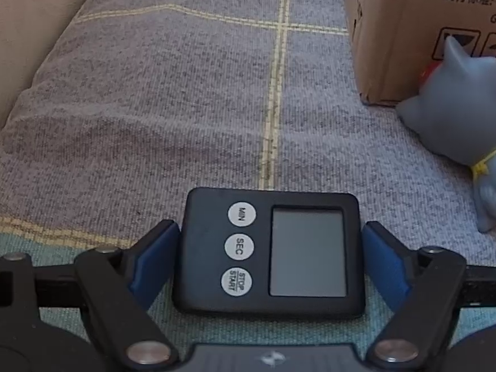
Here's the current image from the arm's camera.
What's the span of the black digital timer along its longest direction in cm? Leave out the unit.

6.3

